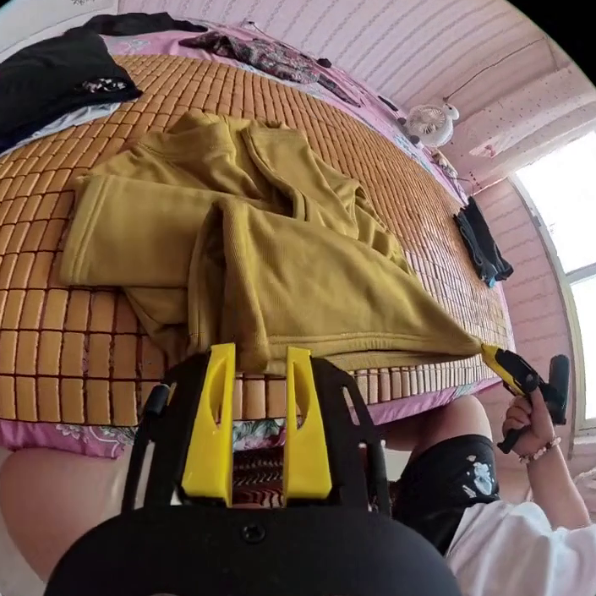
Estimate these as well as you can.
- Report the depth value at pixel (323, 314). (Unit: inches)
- roughly 7.6 inches
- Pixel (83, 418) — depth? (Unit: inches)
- roughly 4.2 inches
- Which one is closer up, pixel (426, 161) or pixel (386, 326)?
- pixel (386, 326)
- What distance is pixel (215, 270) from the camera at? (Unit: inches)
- roughly 6.5 inches
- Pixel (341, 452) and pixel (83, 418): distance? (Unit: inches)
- roughly 6.9 inches
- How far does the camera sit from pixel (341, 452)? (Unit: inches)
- roughly 2.6 inches
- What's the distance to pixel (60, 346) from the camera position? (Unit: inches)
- roughly 4.5 inches
